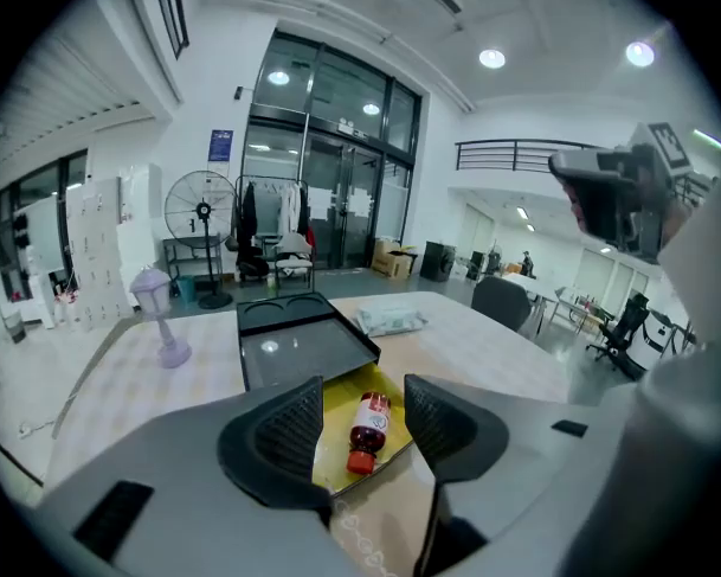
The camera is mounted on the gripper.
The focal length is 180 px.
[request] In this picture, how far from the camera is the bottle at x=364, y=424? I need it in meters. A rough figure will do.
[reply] Around 0.20m.
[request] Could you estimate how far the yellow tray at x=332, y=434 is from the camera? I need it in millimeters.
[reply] Around 218mm.
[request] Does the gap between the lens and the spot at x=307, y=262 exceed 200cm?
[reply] Yes.
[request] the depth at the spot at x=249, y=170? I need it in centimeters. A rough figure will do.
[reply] Around 230cm.
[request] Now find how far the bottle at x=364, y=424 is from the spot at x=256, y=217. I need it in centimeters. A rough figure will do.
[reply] Around 310cm.
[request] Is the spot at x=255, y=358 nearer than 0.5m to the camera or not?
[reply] Yes.
